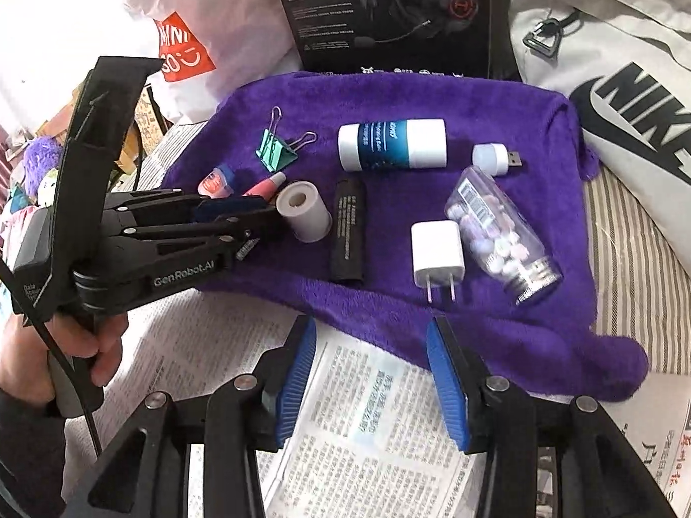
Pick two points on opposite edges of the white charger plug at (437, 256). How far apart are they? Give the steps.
Physical span: about 3.6 cm
Endpoints: (434, 221), (440, 286)
Span in the image = sqrt((440 - 434)^2 + (286 - 221)^2) = 65 px
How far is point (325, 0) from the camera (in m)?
0.23
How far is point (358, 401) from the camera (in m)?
0.15
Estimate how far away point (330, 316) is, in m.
0.16
